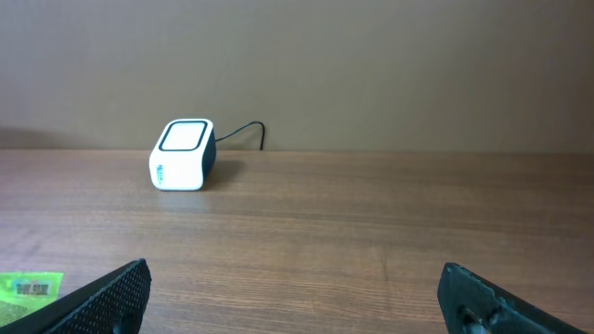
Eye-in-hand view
According to the camera on the gripper, do we move up or down to point at the green snack packet?
(a) up
(b) down
Answer: b
What forward distance along the tool axis separates the fingertips from the green snack packet?
(a) 14.4 cm
(b) 8.2 cm
Answer: a
Sideways distance, fingertips to the green snack packet?
(a) right by 26.2 cm
(b) left by 26.2 cm
Answer: b
